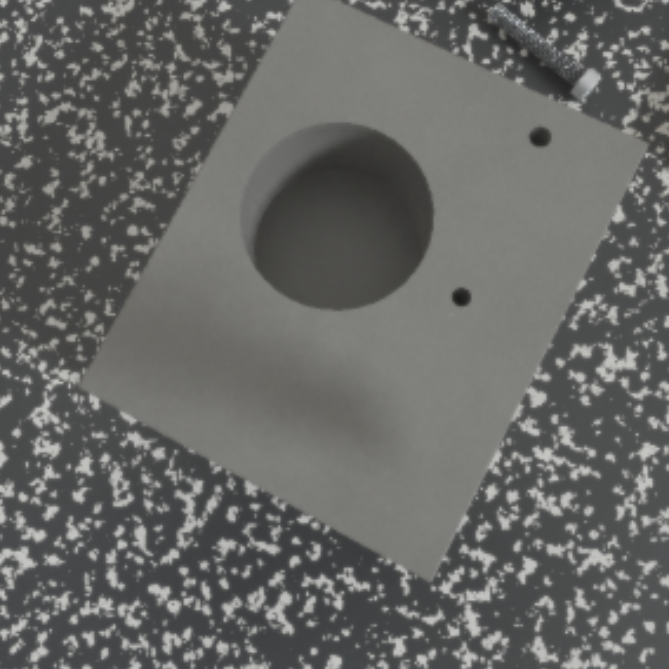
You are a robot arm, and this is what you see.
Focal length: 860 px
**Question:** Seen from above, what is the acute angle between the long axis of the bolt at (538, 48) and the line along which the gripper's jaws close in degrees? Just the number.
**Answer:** 43

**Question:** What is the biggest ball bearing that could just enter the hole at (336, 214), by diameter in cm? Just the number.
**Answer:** 4.1

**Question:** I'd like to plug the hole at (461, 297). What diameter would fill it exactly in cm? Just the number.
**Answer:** 0.4

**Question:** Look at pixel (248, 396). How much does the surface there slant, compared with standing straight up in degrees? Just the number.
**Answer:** 90

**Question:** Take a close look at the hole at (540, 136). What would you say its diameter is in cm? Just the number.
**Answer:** 0.5

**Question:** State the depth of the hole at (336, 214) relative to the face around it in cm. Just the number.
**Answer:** 3.2

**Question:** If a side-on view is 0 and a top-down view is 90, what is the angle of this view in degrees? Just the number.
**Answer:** 83

